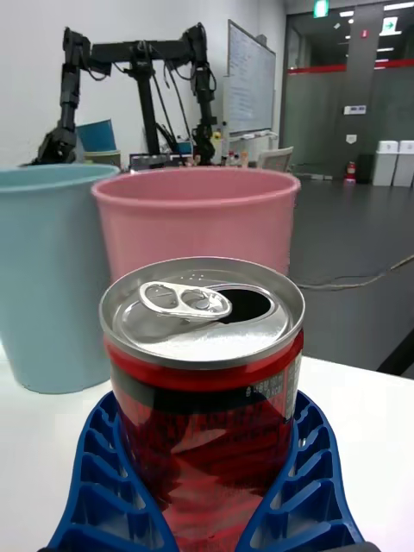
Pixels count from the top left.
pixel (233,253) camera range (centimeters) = 22.1
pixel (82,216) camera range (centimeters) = 30.4
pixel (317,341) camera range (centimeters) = 187.1
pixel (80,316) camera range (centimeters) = 33.7
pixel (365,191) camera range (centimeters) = 537.7
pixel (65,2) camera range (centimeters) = 166.2
